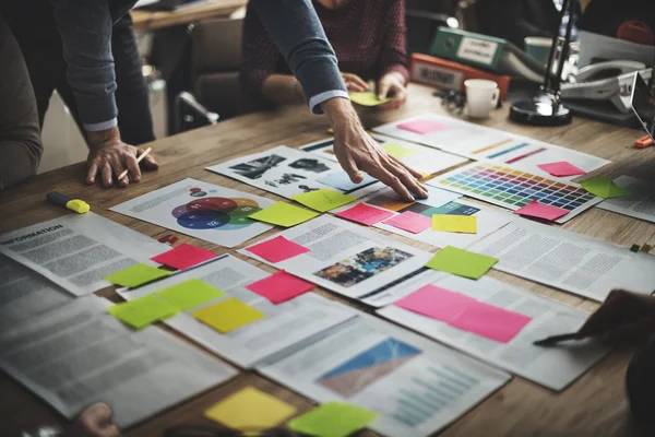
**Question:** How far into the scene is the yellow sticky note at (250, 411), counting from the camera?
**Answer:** 1.19 m

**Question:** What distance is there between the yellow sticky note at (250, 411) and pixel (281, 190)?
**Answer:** 0.60 m

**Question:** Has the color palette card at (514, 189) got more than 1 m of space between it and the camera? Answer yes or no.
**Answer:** Yes

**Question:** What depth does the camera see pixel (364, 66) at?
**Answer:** 2.39 m

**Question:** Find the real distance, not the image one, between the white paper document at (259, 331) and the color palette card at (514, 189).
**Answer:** 0.60 m

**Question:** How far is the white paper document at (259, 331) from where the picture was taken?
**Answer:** 1.32 m

